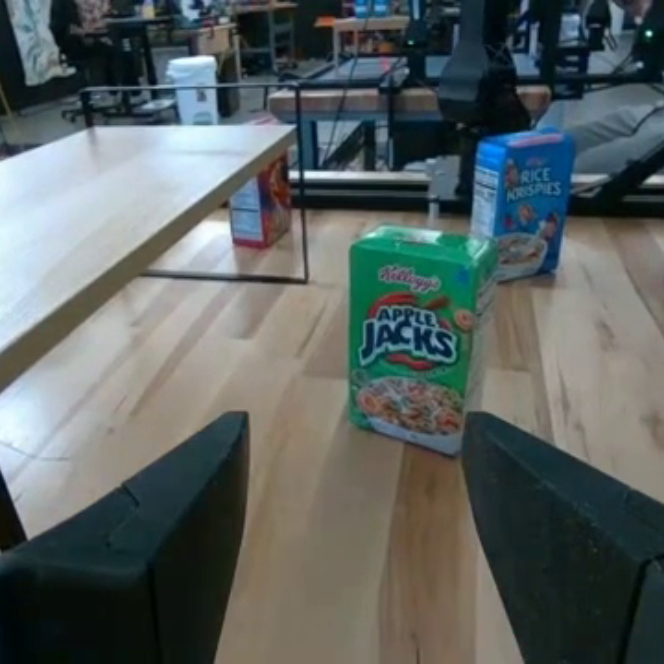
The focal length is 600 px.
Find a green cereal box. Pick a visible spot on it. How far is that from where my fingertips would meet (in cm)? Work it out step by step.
Where the fingertips would meet: at (365, 441), depth ~ 11.0 cm
Green cereal box: at (423, 270), depth ~ 30.6 cm
Ahead = object depth - fingertip depth = 30.6 - 11.0 = 19.6 cm
Right of the fingertips ~ 4.8 cm
Down from the fingertips ~ -5.3 cm
Straight-line distance = sqrt(ahead**2 + right**2 + down**2) = sqrt(19.6**2 + 4.8**2 + (-5.3)**2) = 20.9 cm
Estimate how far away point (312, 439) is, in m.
0.374
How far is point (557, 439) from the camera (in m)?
0.358
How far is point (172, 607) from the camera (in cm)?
6.4
